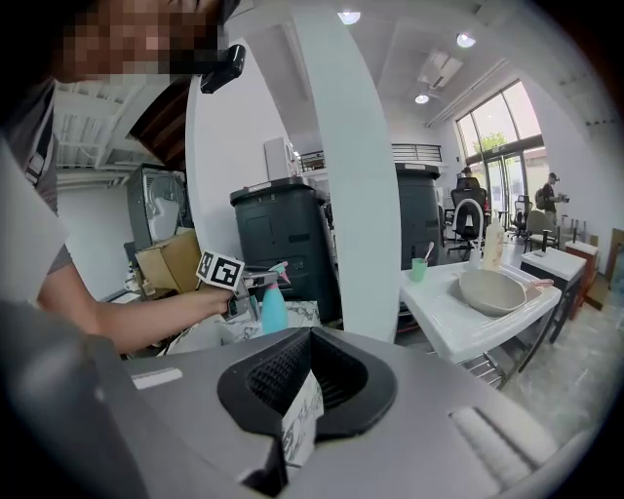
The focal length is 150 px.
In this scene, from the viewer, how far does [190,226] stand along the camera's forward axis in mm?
1453

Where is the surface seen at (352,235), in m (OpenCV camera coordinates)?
(0.128, -0.054, 0.451)

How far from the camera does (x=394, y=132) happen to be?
4.390 meters

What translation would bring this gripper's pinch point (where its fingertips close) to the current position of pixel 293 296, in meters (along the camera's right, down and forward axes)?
(-0.107, 0.231, 0.808)

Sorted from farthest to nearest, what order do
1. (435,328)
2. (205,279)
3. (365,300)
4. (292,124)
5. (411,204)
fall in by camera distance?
1. (292,124)
2. (411,204)
3. (365,300)
4. (435,328)
5. (205,279)

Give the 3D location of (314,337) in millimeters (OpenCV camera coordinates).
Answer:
(2, 62, 98)

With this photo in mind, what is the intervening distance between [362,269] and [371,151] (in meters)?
0.376

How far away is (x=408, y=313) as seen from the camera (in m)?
0.690

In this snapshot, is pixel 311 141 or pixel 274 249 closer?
pixel 274 249

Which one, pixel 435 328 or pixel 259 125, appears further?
pixel 259 125

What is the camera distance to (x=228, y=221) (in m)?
1.007

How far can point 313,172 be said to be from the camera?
5.281 metres

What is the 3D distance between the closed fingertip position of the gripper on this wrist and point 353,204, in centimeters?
40.0

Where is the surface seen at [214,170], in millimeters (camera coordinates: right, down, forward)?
(-691, -583, 847)

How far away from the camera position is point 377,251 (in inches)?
17.78

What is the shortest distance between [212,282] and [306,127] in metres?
6.289

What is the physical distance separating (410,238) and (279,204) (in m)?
0.759

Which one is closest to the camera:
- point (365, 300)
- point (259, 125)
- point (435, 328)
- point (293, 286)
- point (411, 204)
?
point (435, 328)

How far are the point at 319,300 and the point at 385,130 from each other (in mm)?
908

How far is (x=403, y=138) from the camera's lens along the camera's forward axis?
14.479ft

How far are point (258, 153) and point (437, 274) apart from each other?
2.019m

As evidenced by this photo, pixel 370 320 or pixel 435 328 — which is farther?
pixel 370 320

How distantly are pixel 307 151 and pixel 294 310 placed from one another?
6.180 m

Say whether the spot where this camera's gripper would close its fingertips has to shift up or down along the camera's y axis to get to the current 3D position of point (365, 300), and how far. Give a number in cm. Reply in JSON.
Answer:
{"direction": "down", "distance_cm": 12.3}

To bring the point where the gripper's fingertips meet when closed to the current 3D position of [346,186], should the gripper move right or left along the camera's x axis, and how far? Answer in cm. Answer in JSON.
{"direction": "right", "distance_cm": 11.2}

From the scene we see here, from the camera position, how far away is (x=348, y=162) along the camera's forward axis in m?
0.394

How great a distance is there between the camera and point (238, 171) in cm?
112.8
